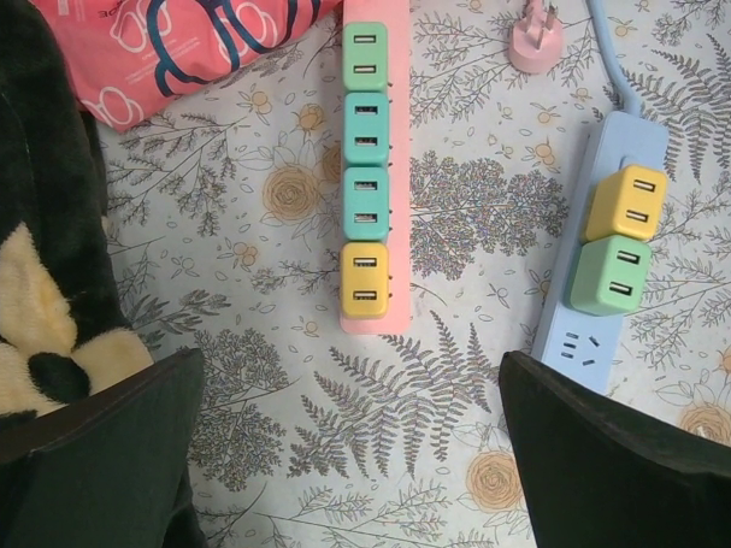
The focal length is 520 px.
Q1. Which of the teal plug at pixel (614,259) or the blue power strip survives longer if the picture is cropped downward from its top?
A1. the teal plug

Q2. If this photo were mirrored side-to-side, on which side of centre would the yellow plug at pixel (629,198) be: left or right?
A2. left

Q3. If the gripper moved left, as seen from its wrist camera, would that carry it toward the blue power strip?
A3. no

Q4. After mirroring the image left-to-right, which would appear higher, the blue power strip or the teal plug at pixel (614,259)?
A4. the blue power strip

